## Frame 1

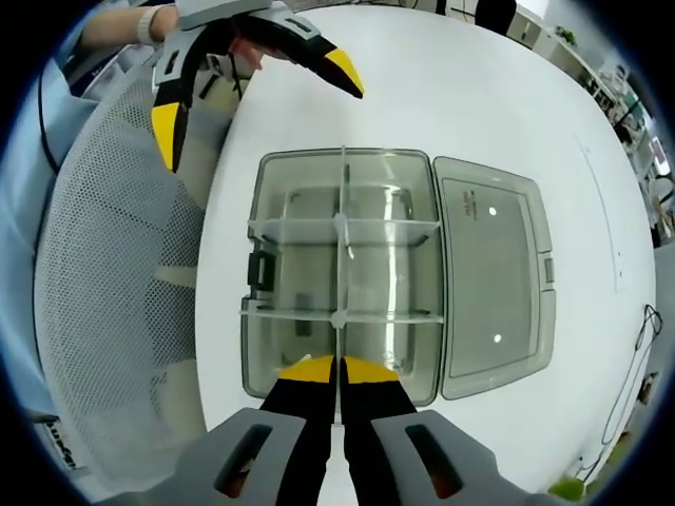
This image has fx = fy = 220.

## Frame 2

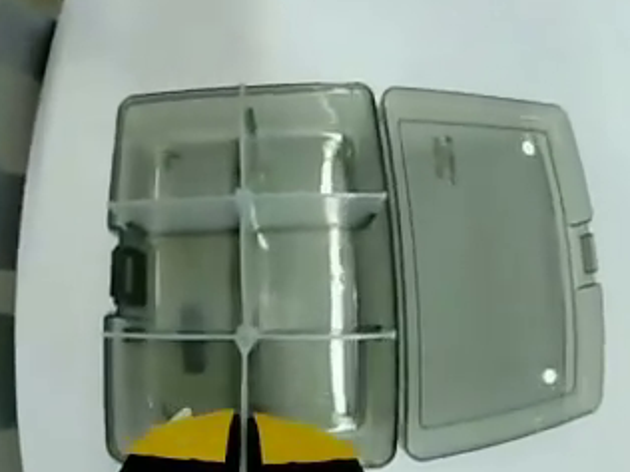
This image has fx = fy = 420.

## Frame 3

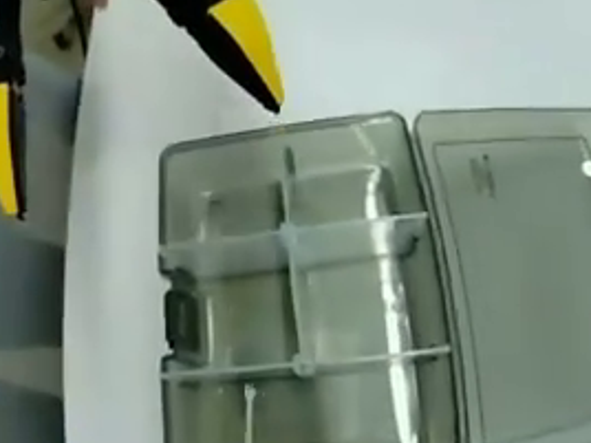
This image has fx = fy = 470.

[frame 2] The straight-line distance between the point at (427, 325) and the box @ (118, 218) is 0.137 m.
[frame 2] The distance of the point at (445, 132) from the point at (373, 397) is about 0.129 m.
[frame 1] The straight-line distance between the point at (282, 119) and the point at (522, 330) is 0.299 m.
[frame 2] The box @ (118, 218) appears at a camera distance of 0.159 m.
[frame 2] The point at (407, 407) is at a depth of 0.161 m.
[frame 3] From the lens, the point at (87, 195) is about 0.265 m away.
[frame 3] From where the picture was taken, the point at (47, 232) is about 0.283 m away.
